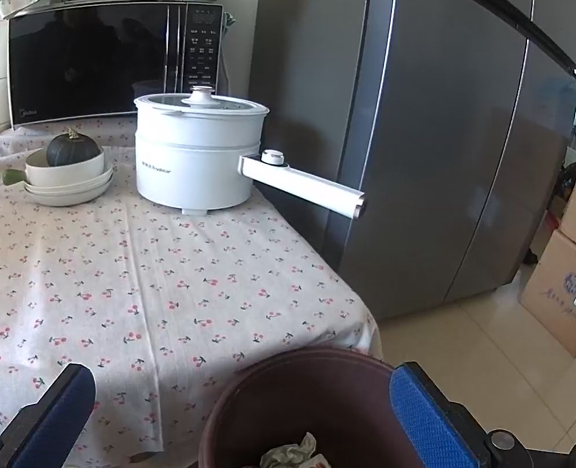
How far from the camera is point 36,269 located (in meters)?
0.370

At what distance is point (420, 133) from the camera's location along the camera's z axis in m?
0.576

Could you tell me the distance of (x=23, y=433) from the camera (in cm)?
5.7

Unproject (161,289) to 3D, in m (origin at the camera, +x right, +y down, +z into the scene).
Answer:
(-0.144, 0.064, 0.386)

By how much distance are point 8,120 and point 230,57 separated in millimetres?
641

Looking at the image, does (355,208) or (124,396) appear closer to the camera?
(124,396)

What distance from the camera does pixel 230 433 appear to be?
1.098 ft

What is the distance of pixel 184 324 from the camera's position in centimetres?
34.4

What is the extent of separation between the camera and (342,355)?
38.4 centimetres

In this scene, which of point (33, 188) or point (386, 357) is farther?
point (386, 357)

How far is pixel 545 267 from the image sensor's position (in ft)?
3.226

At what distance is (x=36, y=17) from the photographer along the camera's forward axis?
459 millimetres

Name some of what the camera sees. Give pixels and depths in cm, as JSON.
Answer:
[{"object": "brown trash bin", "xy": [333, 378], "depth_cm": 39.3}, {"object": "grey fridge", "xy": [443, 89], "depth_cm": 55.1}]

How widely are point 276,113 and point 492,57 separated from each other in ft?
1.754

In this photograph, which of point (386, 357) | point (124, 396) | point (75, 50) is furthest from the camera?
point (386, 357)

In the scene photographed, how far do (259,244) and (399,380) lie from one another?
0.429 metres

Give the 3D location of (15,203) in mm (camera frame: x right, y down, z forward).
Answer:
(-486, -66, 501)

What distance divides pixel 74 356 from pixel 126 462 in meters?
0.150
